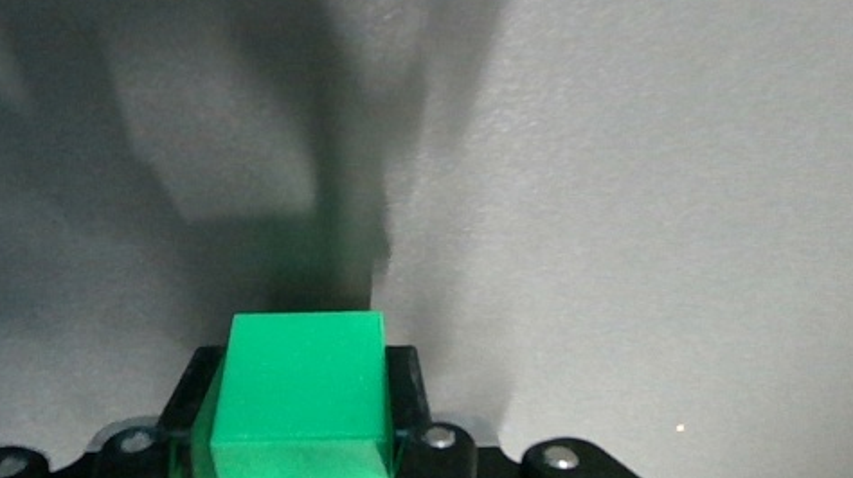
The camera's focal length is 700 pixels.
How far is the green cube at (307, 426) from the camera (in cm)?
12.8
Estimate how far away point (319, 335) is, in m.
0.15
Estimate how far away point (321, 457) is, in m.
0.13
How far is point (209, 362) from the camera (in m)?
0.15
